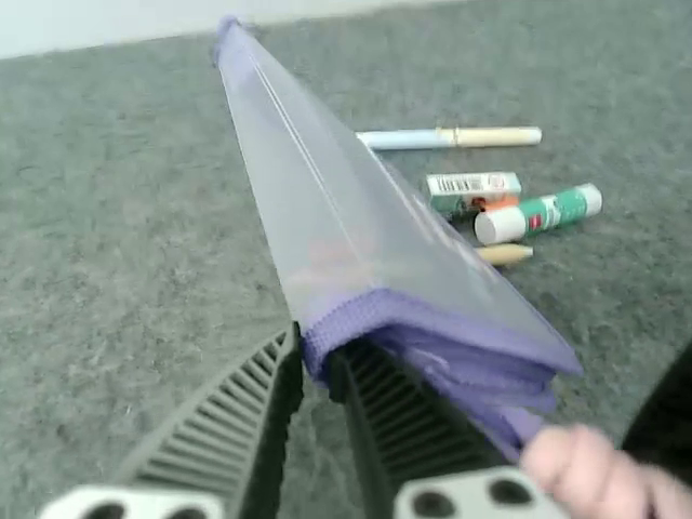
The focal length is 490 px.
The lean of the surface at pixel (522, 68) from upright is 90 deg.
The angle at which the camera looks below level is 50 deg.
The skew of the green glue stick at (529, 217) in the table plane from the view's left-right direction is 22 deg.
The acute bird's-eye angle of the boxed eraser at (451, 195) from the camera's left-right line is 10 deg.
